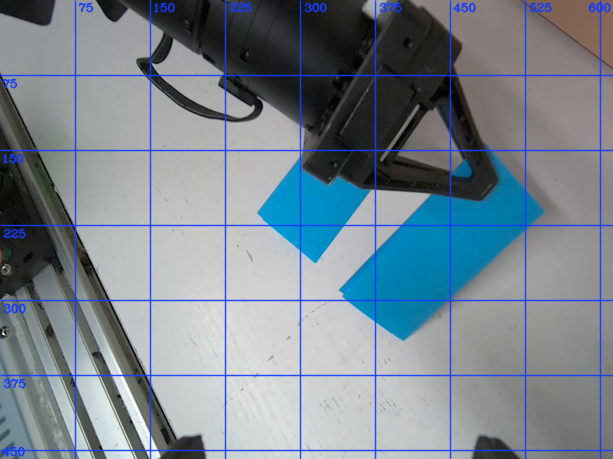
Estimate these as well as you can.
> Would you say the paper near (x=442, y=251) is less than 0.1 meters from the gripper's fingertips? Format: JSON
{"estimate": false}
